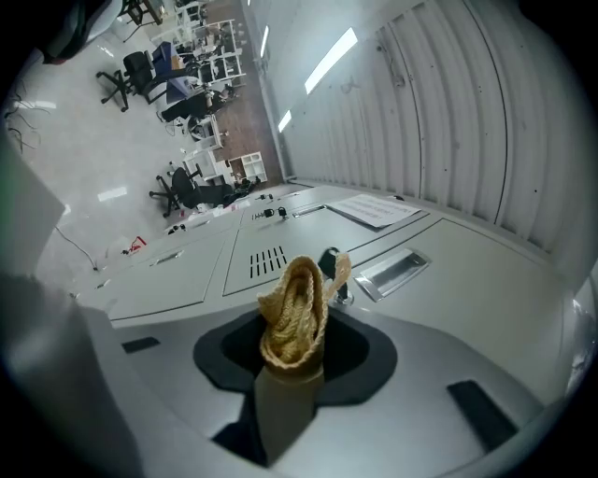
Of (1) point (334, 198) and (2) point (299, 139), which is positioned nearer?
(1) point (334, 198)

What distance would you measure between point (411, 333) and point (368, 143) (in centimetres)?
199.0

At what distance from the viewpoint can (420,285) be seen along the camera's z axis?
0.122 m

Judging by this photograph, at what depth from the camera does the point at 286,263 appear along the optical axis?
0.701ft

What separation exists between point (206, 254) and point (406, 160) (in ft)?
5.582

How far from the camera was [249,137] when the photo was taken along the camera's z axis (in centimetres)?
413.6

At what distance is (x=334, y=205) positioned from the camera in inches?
15.80

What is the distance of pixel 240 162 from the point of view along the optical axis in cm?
438.4

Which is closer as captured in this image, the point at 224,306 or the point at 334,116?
the point at 224,306

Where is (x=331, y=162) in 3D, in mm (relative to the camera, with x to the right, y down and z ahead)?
(616, -1332, 2438)

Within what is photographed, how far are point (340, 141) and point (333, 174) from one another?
66.4cm

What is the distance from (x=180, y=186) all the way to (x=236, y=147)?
340.5 cm

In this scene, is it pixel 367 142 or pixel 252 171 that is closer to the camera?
pixel 367 142

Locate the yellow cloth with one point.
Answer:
(296, 314)

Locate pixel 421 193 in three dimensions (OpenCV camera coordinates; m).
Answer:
(1.183, -0.388, 1.071)

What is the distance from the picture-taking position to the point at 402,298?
0.388 ft

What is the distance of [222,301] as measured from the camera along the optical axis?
6.55 inches

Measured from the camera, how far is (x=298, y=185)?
13.925 ft
